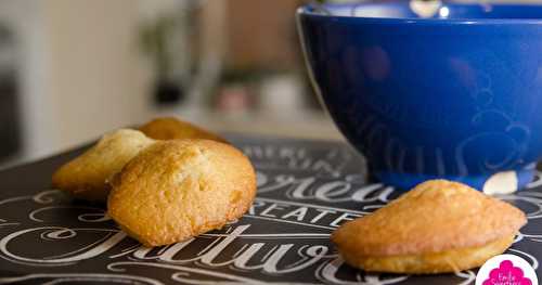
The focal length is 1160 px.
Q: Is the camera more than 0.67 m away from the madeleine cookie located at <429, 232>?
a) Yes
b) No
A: b
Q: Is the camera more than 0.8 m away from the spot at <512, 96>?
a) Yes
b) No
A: b
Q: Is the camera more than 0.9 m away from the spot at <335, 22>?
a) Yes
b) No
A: b
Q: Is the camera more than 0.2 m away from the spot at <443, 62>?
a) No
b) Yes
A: b
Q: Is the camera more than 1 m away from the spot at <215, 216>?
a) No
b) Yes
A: a
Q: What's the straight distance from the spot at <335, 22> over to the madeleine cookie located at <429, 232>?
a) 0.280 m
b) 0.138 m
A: b
